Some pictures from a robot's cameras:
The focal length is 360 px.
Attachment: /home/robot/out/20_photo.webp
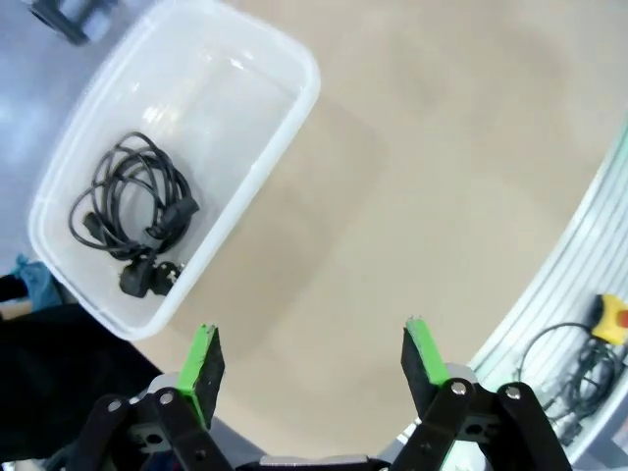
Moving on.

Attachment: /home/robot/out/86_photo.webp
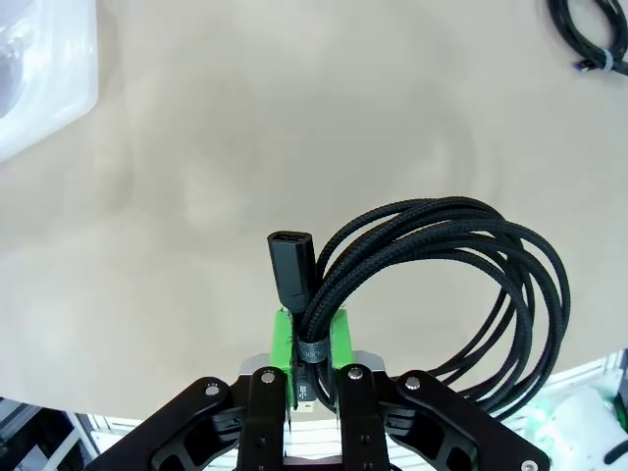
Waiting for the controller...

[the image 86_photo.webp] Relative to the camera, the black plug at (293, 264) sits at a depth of 129mm.
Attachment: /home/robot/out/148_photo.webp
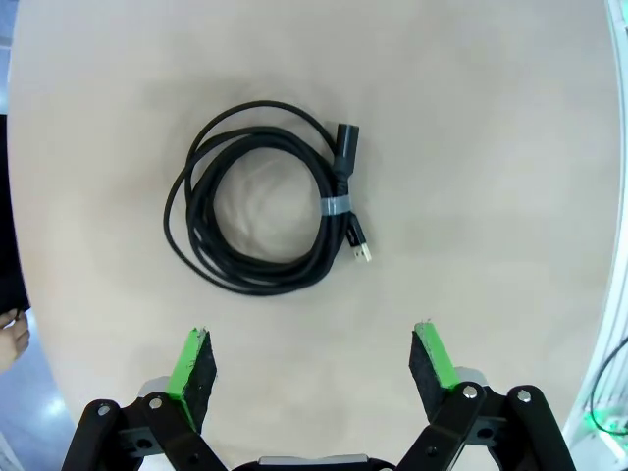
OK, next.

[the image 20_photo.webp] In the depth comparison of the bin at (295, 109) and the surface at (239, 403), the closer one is the bin at (295, 109).
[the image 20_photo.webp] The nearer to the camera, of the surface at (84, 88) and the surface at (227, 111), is the surface at (227, 111).
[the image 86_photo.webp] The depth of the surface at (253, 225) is 310mm.
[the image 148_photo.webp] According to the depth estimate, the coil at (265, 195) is 256mm from the camera.
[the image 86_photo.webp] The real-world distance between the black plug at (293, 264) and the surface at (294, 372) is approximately 39mm.
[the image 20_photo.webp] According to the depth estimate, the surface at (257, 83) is 396mm from the camera.
